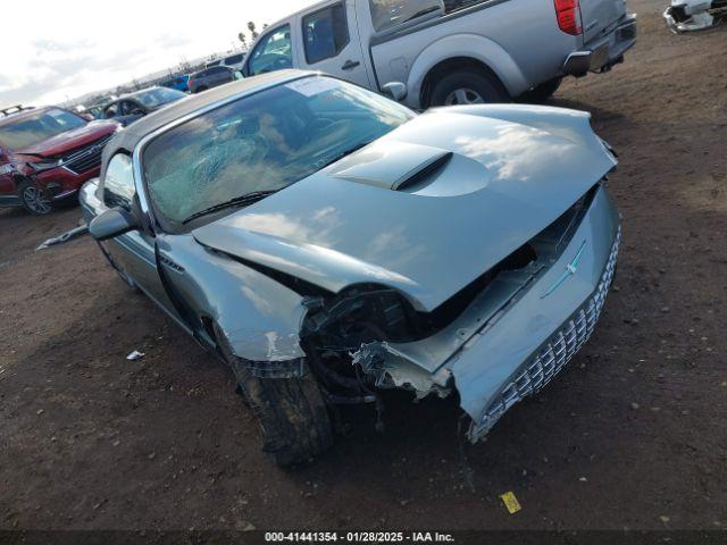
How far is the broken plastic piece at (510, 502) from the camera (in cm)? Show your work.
Endpoints: (505, 492), (516, 512)
Actual span ≈ 9.0 cm
Span in pixels = √((516 − 505)² + (512 − 492)²) = 23 px
Focal length ≈ 530 px
Depth = focal length × actual span / span in pixels = 530 × 9.0 / 23 = 207.4 cm
